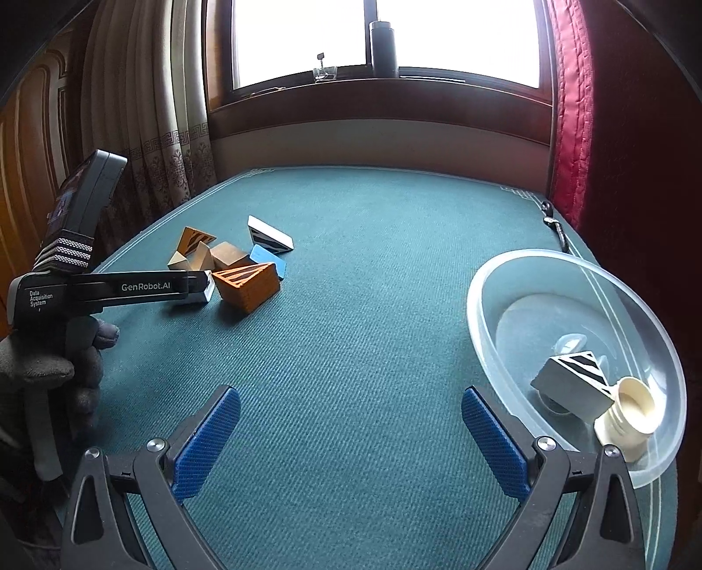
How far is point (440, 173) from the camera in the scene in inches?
21.38

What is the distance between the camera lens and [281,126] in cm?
63.2

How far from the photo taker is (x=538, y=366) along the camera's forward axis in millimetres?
161

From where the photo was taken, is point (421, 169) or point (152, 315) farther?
point (421, 169)

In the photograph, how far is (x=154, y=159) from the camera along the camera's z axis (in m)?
0.653

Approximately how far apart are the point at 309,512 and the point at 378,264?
0.722ft

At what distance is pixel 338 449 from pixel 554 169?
638 mm

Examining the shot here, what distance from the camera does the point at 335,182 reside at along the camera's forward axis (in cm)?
49.0

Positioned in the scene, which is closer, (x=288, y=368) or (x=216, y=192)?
(x=288, y=368)

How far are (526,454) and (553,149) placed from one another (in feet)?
2.073

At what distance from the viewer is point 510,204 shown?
407 mm

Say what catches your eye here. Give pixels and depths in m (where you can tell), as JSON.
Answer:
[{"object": "cream ridged cap", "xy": [628, 417]}, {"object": "white striped wedge", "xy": [571, 382], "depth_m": 0.119}]

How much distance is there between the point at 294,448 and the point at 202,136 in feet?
3.197

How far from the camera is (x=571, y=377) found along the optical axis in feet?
0.387

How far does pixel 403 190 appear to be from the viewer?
442mm

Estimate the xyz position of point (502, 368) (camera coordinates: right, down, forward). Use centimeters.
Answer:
(7.7, 3.1, 12.2)

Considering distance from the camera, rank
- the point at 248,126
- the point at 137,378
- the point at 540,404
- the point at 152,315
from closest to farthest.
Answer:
the point at 540,404 < the point at 137,378 < the point at 152,315 < the point at 248,126

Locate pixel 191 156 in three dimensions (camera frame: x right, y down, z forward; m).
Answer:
(-0.554, -0.521, 0.695)
